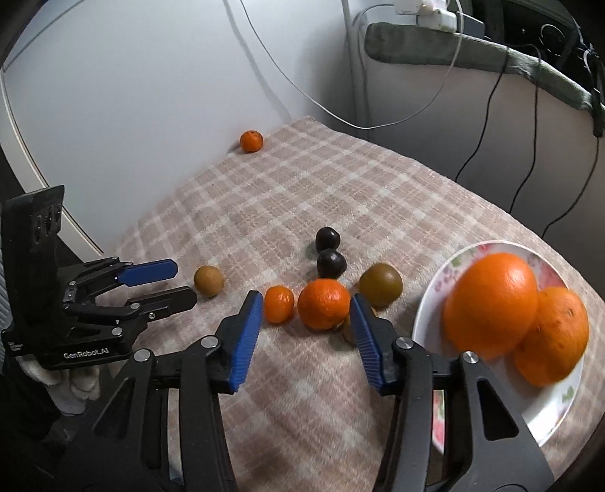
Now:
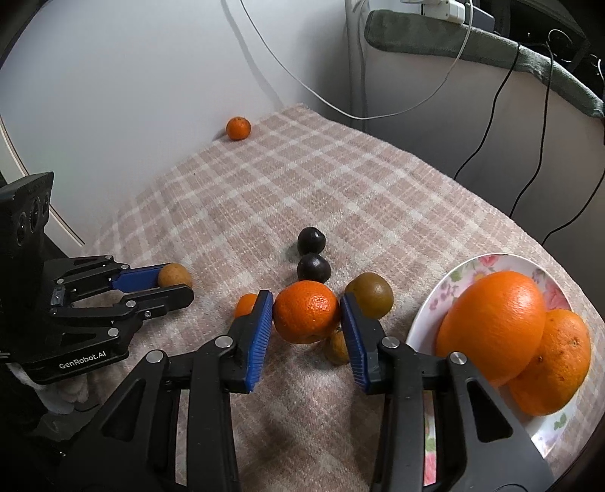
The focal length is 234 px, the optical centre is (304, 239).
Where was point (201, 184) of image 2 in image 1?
[220, 193]
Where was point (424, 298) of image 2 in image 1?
[429, 283]
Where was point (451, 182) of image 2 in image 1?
[450, 182]
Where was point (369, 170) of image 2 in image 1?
[375, 176]
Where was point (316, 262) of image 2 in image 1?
[333, 256]
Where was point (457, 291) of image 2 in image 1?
[458, 274]
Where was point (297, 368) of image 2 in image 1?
[320, 351]
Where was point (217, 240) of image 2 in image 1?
[241, 243]
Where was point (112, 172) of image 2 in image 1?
[132, 182]
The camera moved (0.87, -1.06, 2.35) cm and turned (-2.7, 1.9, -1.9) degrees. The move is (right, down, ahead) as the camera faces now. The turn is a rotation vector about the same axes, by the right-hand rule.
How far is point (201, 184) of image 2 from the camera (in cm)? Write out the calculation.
Match in image 1: (220, 193)
Lens distortion: too large to triangulate
Depth ≈ 26.8 cm
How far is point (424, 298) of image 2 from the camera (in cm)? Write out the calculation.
Match in image 1: (429, 283)
Lens distortion: too large to triangulate
Depth ≈ 15.4 cm
